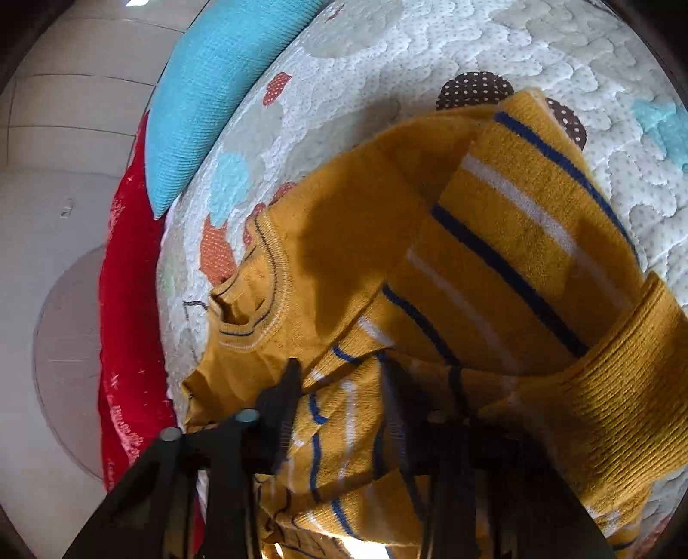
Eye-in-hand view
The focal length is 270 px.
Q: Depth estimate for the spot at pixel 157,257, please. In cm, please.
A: 52.4 cm
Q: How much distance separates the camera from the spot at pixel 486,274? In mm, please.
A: 76 mm
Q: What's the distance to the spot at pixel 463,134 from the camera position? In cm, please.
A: 7.8 cm
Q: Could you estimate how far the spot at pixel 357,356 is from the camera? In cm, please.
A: 12.5 cm
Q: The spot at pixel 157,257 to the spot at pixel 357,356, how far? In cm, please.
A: 61.4 cm
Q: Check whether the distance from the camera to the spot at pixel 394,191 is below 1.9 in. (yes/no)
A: no
